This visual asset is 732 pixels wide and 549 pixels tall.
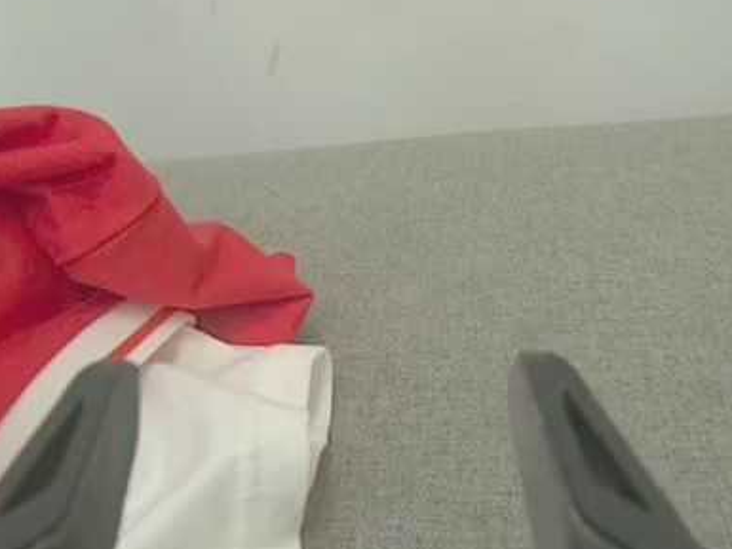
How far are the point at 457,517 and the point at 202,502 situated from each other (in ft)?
0.210

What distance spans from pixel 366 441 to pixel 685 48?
423mm

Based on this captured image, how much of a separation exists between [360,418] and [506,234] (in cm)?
11.5

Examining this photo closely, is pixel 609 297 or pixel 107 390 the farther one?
pixel 609 297

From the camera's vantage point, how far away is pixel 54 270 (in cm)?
25.3

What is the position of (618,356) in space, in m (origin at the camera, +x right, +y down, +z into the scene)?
(0.075, 0.025, 0.277)

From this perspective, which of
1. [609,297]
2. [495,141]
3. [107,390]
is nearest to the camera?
[107,390]

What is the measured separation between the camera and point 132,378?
0.106 metres

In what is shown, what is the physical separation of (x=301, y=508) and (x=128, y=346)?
0.070 metres

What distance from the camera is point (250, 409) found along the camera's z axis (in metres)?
0.223

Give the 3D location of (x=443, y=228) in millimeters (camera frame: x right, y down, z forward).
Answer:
(29, -17, 357)

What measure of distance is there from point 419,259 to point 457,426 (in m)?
0.093

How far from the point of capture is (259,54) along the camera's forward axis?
608 millimetres

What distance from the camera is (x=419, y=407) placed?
0.873ft

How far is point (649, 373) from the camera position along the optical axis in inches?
10.54

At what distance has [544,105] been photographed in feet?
1.987

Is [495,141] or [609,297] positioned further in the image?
[495,141]

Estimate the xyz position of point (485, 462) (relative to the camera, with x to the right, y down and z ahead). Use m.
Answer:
(0.032, 0.050, 0.245)

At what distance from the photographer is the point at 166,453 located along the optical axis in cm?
21.7

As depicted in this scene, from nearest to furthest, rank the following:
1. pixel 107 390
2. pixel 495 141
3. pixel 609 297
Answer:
pixel 107 390
pixel 609 297
pixel 495 141

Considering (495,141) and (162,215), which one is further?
(495,141)

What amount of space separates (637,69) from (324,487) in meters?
0.432

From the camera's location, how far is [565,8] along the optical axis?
579 millimetres
